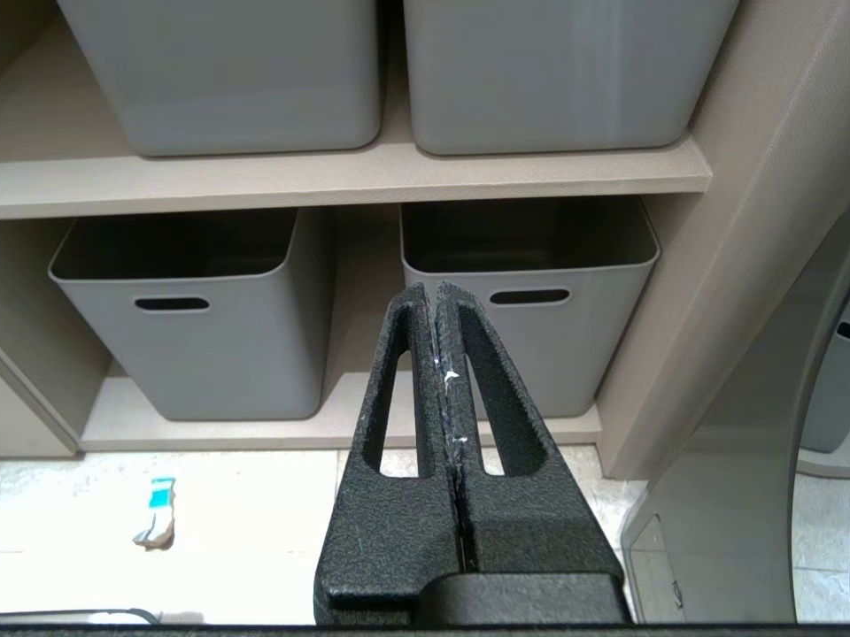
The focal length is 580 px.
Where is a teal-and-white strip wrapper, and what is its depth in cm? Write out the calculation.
Location: (155, 522)
Edges: (153, 549), (156, 477)
Size in the image = sqrt((156 - 153)**2 + (549 - 477)**2) = 72 px
True size ~ 9.9 cm
Distance = focal length * true size / size in the image = 580 * 9.9 / 72 = 79.8 cm
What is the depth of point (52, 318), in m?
0.743
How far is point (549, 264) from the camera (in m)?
0.903
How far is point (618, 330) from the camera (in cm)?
62.8
